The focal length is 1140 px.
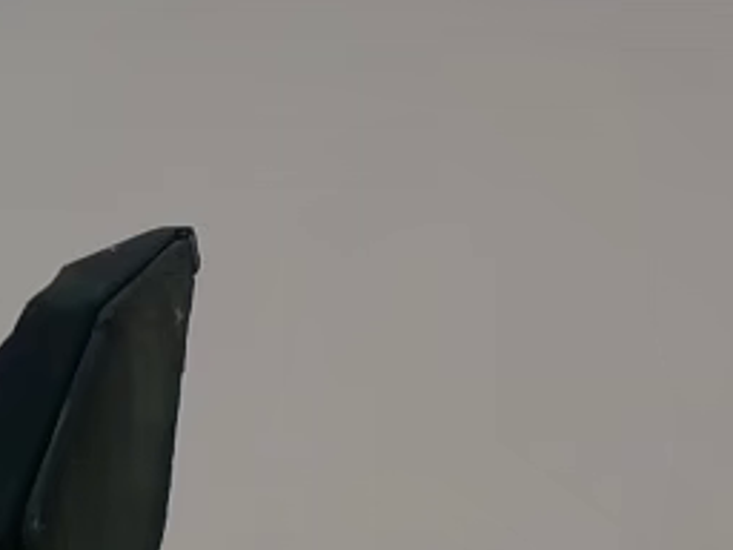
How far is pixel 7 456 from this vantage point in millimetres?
88

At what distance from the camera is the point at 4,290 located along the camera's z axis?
30.6 cm

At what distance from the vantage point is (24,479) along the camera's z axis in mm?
86

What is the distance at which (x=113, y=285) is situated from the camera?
0.359ft

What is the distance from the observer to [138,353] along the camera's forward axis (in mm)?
112

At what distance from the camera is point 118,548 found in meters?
0.10

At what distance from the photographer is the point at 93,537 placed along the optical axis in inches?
3.79
